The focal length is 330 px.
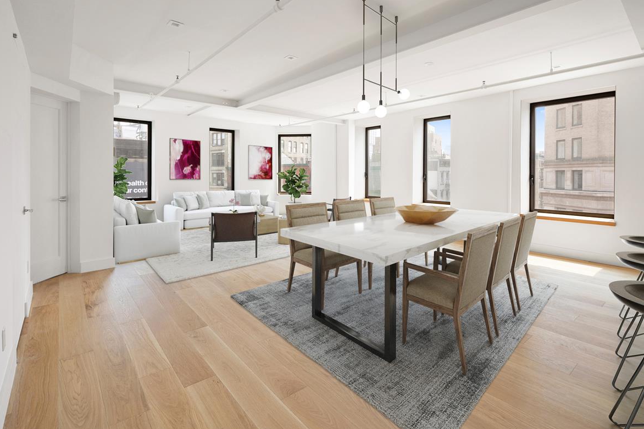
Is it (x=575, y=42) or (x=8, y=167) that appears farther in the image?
(x=575, y=42)

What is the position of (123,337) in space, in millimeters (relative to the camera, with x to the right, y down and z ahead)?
(-1482, 921, 2445)

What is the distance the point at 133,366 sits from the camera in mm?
2083

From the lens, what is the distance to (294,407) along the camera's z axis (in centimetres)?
172

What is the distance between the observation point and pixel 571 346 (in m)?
2.31

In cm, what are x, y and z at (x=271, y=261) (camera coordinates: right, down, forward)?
(-71, 66, 460)

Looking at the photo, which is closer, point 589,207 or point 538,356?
point 538,356

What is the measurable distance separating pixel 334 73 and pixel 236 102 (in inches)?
118

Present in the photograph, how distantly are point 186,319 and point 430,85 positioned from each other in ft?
15.7

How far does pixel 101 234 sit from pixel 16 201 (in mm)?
1986

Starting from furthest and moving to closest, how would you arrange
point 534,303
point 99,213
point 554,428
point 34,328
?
1. point 99,213
2. point 534,303
3. point 34,328
4. point 554,428

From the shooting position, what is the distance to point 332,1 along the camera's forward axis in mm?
2901

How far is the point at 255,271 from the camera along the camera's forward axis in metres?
4.14

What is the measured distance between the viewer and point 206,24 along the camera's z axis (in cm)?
338

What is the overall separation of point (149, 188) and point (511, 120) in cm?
753

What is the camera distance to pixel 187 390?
6.07 feet

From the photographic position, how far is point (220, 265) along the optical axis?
434cm

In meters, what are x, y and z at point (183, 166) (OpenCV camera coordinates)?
(-3.32, -1.17, 7.88)

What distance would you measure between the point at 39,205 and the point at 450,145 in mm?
6343

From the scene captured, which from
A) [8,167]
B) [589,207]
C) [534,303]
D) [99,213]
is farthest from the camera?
[589,207]

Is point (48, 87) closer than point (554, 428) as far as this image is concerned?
No

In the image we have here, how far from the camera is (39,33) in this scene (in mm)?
2474

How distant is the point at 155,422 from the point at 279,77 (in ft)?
15.7
